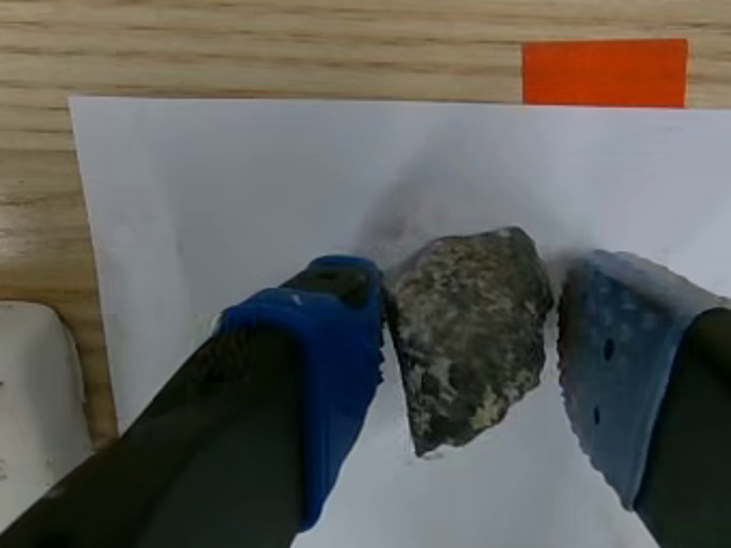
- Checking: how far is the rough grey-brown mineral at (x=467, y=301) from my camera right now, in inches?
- It's roughly 4.8 inches from the lens.
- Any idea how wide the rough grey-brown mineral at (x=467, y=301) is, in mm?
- About 23 millimeters, judging by the image.
